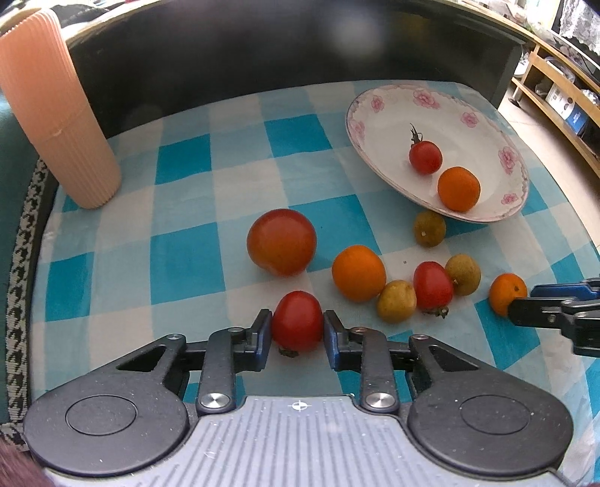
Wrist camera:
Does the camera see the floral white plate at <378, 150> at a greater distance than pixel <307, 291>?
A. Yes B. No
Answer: A.
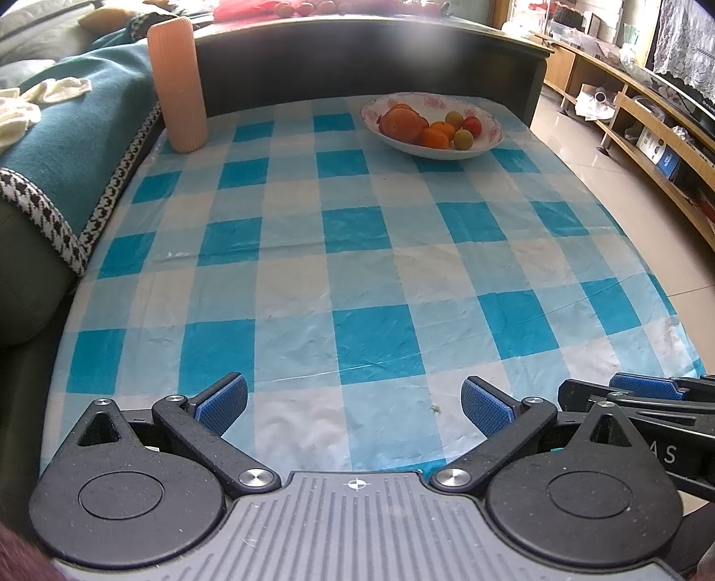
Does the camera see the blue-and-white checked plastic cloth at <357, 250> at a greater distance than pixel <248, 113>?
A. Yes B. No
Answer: B.
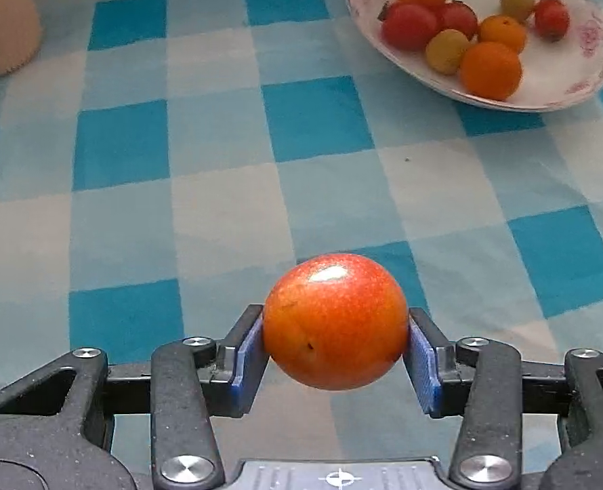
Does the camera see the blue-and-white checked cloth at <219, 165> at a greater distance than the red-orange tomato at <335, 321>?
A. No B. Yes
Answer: B.
